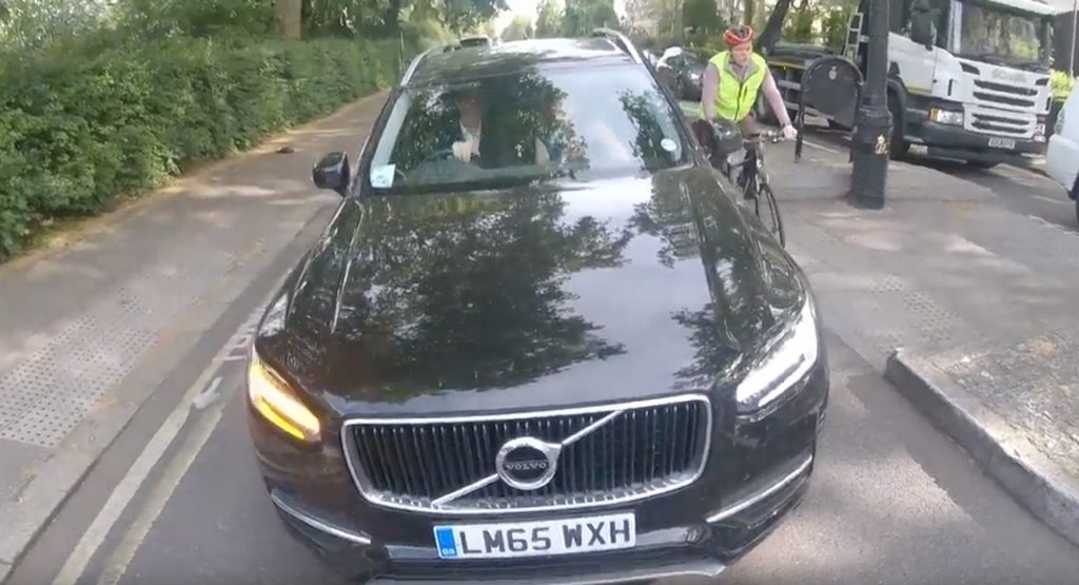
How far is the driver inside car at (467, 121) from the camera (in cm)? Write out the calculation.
Edge pixels: (472, 90), (465, 162)
Real span ~ 35.6 cm
Span in the image = sqrt((472 - 465)**2 + (162 - 90)**2) = 72 px
Focal length ~ 940 px
Depth = focal length * real span / span in the image = 940 * 35.6 / 72 = 464.8 cm
